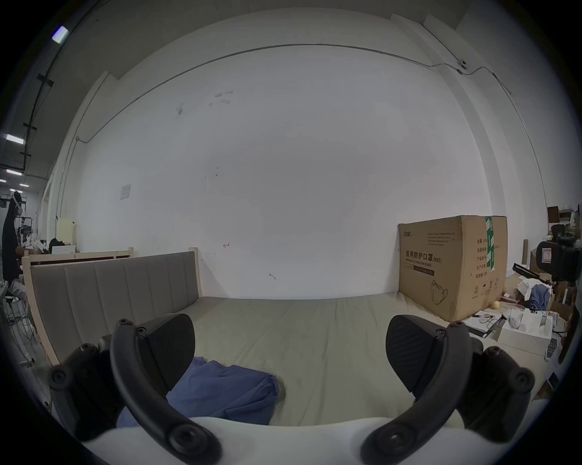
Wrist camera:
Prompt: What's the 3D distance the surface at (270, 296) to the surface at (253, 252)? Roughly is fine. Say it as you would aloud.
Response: thirty-four centimetres

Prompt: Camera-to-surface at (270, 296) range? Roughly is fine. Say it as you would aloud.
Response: one hundred seventeen centimetres

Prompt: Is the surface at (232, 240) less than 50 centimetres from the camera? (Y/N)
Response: N

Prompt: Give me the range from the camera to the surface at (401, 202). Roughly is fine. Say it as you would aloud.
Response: one hundred twelve centimetres

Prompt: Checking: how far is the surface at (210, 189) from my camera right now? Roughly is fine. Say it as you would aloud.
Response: one hundred twenty-three centimetres

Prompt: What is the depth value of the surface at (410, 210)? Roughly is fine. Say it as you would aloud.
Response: one hundred eleven centimetres

